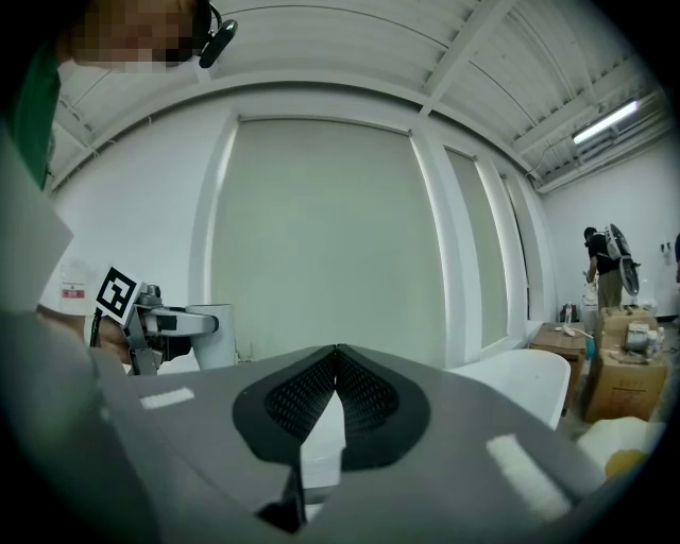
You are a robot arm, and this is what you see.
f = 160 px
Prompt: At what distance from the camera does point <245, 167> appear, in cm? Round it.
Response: 92 cm

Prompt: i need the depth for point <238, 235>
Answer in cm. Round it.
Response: 84 cm

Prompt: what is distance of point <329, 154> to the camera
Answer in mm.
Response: 1036 mm

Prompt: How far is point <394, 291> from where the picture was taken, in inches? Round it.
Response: 36 in

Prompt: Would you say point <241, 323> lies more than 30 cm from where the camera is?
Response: yes

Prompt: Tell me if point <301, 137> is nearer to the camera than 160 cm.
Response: yes

